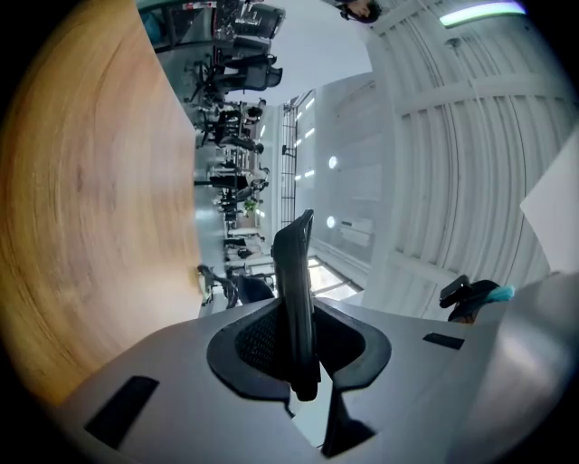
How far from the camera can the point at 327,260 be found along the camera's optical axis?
6537mm

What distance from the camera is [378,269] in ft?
5.447

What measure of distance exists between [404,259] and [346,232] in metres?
4.415

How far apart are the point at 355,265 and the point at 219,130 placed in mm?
5707

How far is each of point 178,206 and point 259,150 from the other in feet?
7.240

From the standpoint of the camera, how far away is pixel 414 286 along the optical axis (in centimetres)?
134.4

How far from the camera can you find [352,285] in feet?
15.850

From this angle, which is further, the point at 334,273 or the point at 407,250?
the point at 334,273

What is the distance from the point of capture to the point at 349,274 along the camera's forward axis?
17.198 feet

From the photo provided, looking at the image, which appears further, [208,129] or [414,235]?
[208,129]

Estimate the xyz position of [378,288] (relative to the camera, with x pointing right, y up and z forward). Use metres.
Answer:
(1.203, -0.815, 1.663)

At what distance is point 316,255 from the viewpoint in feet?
24.133

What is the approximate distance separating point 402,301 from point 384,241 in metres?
0.915

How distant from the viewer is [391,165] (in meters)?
1.356

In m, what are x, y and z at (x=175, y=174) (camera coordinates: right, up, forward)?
(-0.506, 0.242, 0.457)

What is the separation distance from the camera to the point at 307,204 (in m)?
7.090

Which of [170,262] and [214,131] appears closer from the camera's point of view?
[170,262]
